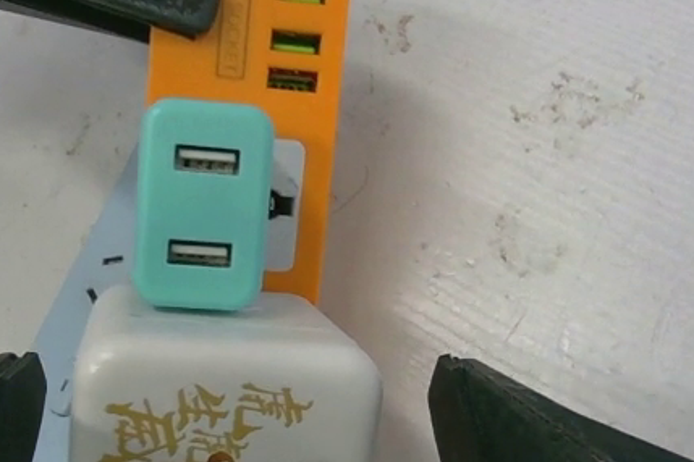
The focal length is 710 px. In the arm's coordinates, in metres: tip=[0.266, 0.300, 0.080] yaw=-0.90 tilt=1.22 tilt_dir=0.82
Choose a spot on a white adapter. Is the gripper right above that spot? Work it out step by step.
White adapter: at (227, 401)
Going straight down, the gripper lands at: (234, 369)
Gap right in the picture: about 0.008 m
Gap up in the picture: about -0.010 m
Picture right, in the arm's axes = (cos(yaw), sin(yaw)) = (cos(-0.90), sin(-0.90)) = (0.622, -0.783)
Picture up, in the arm's axes = (-sin(yaw), cos(yaw)) = (0.783, 0.622)
Move = gap right * picture right + gap up * picture up = 0.008 * (0.622, -0.783) + (-0.010) * (0.783, 0.622) = (-0.003, -0.012) m
Goal = tip + move = (0.266, 0.300) + (-0.003, -0.012) = (0.263, 0.288) m
Length of the move = sqrt((-0.003)^2 + (-0.012)^2) = 0.012 m
Lined up (within 0.02 m)? 0.012 < 0.02, so yes
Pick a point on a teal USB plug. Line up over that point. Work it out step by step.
Teal USB plug: at (204, 138)
Going straight down, the gripper lands at: (234, 369)
Gap right in the picture: about 0.004 m
Gap up in the picture: about 0.040 m
Picture right, in the arm's axes = (cos(yaw), sin(yaw)) = (cos(-0.90), sin(-0.90)) = (0.622, -0.783)
Picture up, in the arm's axes = (-sin(yaw), cos(yaw)) = (0.783, 0.622)
Move = gap right * picture right + gap up * picture up = 0.004 * (0.622, -0.783) + 0.040 * (0.783, 0.622) = (0.034, 0.022) m
Goal = tip + move = (0.266, 0.300) + (0.034, 0.022) = (0.300, 0.322) m
Length of the move = sqrt(0.034^2 + 0.022^2) = 0.040 m
Lined up before the move (within 0.02 m)? 0.040 >= 0.02, so no
